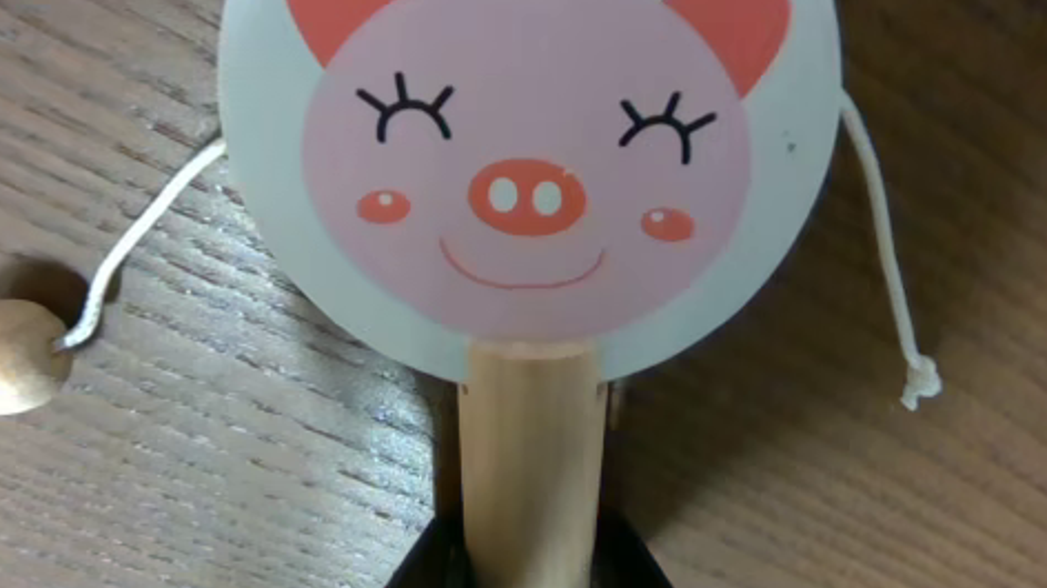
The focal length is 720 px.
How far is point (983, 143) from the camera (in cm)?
6.8
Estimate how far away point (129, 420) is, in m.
0.087
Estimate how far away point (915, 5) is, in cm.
6.2
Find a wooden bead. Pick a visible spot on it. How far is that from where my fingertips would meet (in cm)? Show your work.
Where the fingertips would meet: at (510, 553), depth ≈ 9.5 cm
Wooden bead: at (3, 371), depth ≈ 7.7 cm
Forward = object depth - fingertip depth = 7.7 - 9.5 = -1.8 cm
Right of the fingertips ≈ -5.4 cm
Down from the fingertips ≈ -2.6 cm
Straight-line distance = √(forward² + right² + down²) = √((-1.8)² + (-5.4)² + (-2.6)²) = 6.3 cm
